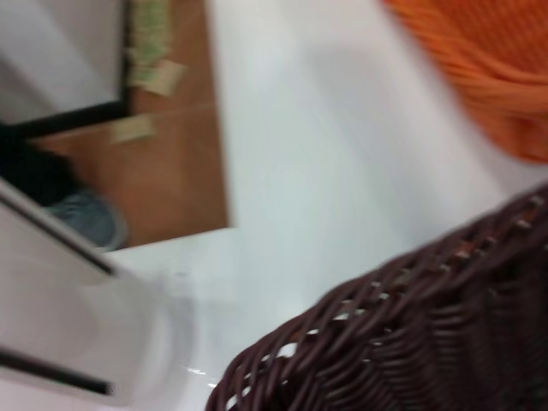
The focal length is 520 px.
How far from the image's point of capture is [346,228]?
27.8cm

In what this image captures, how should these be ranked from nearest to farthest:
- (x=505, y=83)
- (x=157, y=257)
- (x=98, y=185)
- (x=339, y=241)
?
(x=505, y=83) → (x=339, y=241) → (x=157, y=257) → (x=98, y=185)

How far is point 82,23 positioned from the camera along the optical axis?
115.6cm

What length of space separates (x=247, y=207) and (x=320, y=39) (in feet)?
0.417

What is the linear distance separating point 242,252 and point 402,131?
0.114 metres

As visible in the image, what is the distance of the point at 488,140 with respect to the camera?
0.280m

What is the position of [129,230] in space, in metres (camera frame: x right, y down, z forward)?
(-0.325, 0.052, 1.125)

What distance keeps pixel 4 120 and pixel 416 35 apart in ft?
4.248

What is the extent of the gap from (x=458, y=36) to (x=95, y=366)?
23.10 inches

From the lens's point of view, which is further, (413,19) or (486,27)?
(486,27)

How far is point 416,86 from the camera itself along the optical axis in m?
0.309

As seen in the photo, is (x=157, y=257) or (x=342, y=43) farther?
(x=157, y=257)

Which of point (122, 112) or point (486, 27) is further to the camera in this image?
point (122, 112)

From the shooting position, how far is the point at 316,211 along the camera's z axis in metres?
0.286

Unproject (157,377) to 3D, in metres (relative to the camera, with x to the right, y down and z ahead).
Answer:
(-0.180, 0.250, 0.764)

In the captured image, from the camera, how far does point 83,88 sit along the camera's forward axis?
1211mm

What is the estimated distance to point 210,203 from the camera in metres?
1.108

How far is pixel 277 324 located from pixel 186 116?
40.75 inches

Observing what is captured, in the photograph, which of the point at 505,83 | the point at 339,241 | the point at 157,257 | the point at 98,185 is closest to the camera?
the point at 505,83

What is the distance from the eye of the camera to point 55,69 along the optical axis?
1.152 meters

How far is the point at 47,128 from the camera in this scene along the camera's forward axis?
1297 millimetres

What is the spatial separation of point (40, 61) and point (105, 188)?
0.303m

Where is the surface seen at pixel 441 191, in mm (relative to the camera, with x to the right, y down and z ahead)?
(85, -8, 275)
